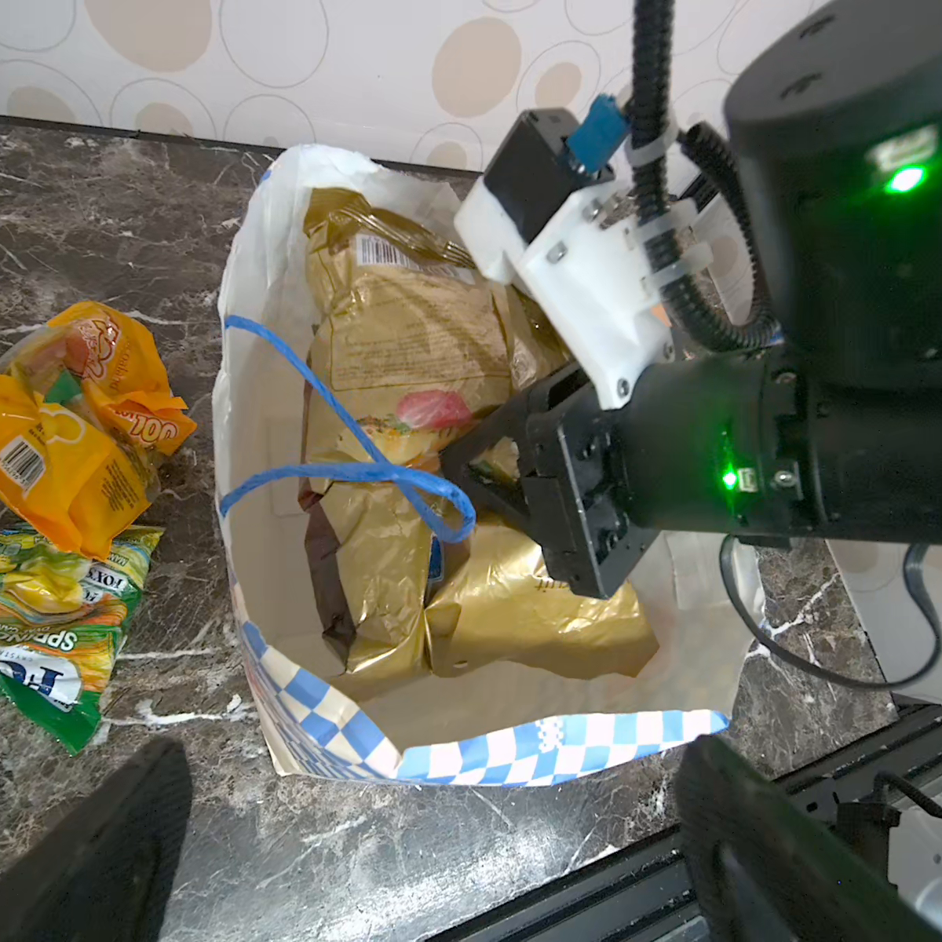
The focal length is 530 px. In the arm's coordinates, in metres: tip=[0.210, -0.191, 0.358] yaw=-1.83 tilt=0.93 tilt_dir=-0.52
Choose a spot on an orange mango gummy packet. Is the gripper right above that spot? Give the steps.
Orange mango gummy packet: pixel (73, 420)
Spot straight below the gripper: (333, 752)
Error right in the image ≈ -0.150 m
Error up in the image ≈ 0.174 m
Image right, in the arm's axes = (cos(yaw), sin(yaw)) = (cos(-1.83), sin(-1.83)) = (-0.256, -0.967)
Image up, in the arm's axes = (-sin(yaw), cos(yaw)) = (0.967, -0.256)
Move = error right · image right + error up · image up = -0.150 · (-0.256, -0.967) + 0.174 · (0.967, -0.256) = (0.207, 0.101) m
New position = tip + move = (0.210, -0.191) + (0.207, 0.101) = (0.417, -0.090) m
Distance to move = √(0.207² + 0.101²) = 0.230 m
Lined up (within 0.02 m)? 0.230 ≥ 0.02, so no
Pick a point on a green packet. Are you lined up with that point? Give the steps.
Green packet: pixel (31, 622)
Spot straight below the gripper: (333, 752)
Error right in the image ≈ -0.156 m
Error up in the image ≈ 0.063 m
Image right, in the arm's axes = (cos(yaw), sin(yaw)) = (cos(-1.83), sin(-1.83)) = (-0.256, -0.967)
Image up, in the arm's axes = (-sin(yaw), cos(yaw)) = (0.967, -0.256)
Move = error right · image right + error up · image up = -0.156 · (-0.256, -0.967) + 0.063 · (0.967, -0.256) = (0.101, 0.135) m
New position = tip + move = (0.210, -0.191) + (0.101, 0.135) = (0.311, -0.056) m
Distance to move = √(0.101² + 0.135²) = 0.169 m
Lined up (within 0.02 m)? 0.169 ≥ 0.02, so no
